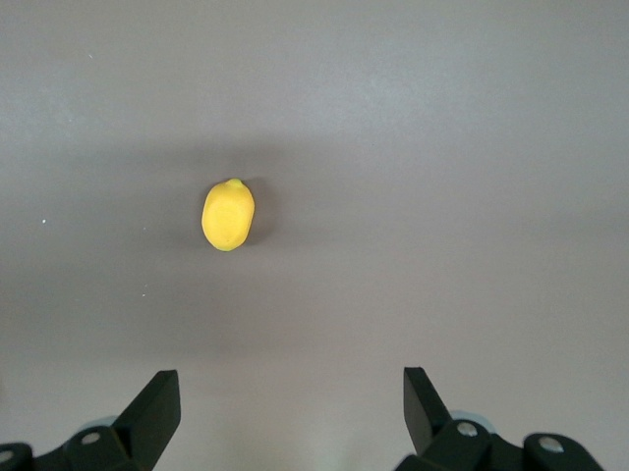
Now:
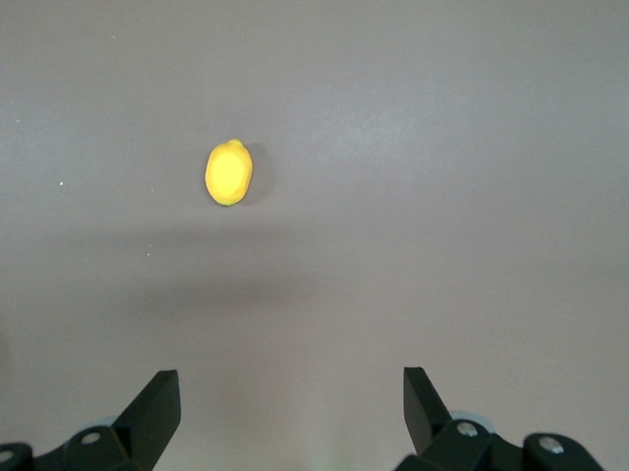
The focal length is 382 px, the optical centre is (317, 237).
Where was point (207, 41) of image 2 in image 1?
[200, 61]
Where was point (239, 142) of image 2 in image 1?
[238, 182]
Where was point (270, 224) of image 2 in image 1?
[274, 265]
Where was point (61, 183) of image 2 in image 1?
[44, 221]
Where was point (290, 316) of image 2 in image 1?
[295, 357]
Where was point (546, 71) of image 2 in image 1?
[596, 97]
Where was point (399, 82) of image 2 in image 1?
[423, 110]
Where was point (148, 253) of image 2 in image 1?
[143, 294]
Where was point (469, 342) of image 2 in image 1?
[483, 384]
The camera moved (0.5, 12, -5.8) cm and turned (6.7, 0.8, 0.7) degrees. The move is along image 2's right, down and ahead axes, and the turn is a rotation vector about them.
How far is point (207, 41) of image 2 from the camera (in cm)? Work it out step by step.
Same point in image 1: (200, 61)
Lens distortion: small
With the camera's turn undone = (200, 61) rotated by (-6.7, -0.8, -0.7) degrees = (198, 113)
Shift in y = 113 − 41 = 72 px
Pixels from centre = 113 − 237 = -124 px
Depth = (focal length × move down − pixels from centre × move ahead) / shift = (382 × 12 − (-124) × (-5.8)) / 72 = (4584 − 719.2) / 72 = 3864.8 / 72 = 53.7 cm
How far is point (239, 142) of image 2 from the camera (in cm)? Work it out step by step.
Same point in image 1: (238, 182)
Lens distortion: small
With the camera's turn undone = (238, 182) rotated by (-6.7, -0.8, -0.7) degrees = (233, 228)
Shift in y = 228 − 142 = 86 px
Pixels from centre = 228 − 237 = -9 px
Depth = (focal length × move down − pixels from centre × move ahead) / shift = (382 × 12 − (-9) × (-5.8)) / 86 = (4584 − 52.2) / 86 = 4531.8 / 86 = 52.7 cm
